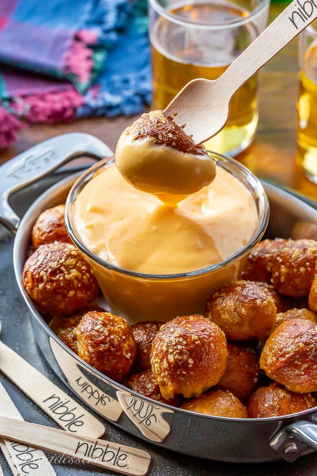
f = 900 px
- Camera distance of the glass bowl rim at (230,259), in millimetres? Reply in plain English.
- Measured from the camera, the glass bowl rim at (230,259) is 461mm away.
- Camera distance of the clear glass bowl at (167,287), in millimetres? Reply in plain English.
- Measured from the camera, the clear glass bowl at (167,287) is 467mm away.
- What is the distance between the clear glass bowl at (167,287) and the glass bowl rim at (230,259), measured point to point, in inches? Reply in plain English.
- Straight-line distance, the clear glass bowl at (167,287) to the glass bowl rim at (230,259): 1.4in.
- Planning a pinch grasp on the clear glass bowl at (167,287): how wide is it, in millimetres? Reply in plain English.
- From the image, the width of the clear glass bowl at (167,287) is estimated at 94mm.
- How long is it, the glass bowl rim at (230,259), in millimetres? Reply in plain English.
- The length of the glass bowl rim at (230,259) is about 112mm.
